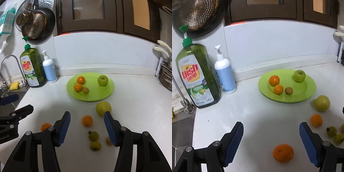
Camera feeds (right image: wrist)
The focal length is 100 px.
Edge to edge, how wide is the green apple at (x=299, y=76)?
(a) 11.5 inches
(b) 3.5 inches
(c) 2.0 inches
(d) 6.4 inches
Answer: c
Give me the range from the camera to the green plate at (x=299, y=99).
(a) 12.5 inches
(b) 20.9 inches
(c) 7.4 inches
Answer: a
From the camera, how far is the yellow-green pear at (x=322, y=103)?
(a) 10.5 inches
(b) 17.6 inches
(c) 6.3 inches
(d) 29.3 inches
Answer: a
